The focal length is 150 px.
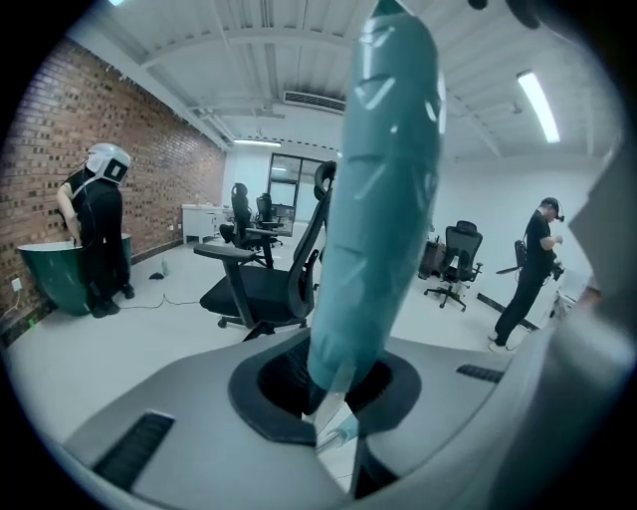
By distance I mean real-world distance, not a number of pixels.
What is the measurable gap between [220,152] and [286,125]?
2034 millimetres

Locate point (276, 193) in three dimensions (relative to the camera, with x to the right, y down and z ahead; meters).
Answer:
(-1.406, -1.841, 4.451)

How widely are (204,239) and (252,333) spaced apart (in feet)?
10.456

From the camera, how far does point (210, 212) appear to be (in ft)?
8.845

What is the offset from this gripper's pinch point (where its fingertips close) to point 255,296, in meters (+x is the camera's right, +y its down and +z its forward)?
(-0.340, 0.170, 0.600)

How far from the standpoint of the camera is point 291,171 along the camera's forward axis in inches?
172.89

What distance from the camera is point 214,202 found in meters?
3.565

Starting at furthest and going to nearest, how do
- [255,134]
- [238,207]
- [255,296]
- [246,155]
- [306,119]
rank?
[246,155], [255,134], [306,119], [238,207], [255,296]

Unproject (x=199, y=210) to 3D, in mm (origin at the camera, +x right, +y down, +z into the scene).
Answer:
(-2437, -836, 2487)

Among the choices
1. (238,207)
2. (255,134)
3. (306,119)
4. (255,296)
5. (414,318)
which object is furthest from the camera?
(255,134)

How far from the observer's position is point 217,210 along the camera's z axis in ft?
9.635

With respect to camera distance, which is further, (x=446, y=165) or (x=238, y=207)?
(x=446, y=165)

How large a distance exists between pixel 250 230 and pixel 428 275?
3524 millimetres

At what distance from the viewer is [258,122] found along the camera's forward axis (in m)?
2.589

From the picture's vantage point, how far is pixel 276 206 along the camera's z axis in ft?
14.587

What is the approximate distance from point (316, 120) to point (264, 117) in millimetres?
1014

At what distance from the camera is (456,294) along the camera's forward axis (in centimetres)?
189.4

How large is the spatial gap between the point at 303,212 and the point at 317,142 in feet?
7.089

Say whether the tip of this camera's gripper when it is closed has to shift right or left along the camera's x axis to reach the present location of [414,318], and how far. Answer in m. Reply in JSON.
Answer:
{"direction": "right", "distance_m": 1.072}

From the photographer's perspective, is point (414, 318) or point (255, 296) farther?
point (414, 318)

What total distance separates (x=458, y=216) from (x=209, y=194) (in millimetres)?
6106

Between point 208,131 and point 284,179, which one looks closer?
point 208,131

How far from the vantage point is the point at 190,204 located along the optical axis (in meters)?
2.520

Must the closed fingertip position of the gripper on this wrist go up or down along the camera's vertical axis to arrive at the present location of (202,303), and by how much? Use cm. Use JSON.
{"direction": "down", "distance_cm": 19.6}

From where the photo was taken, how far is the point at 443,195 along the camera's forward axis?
307.1 centimetres

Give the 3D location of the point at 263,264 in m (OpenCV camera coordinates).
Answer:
(-0.827, 0.175, 2.074)

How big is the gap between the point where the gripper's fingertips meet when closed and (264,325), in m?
0.957
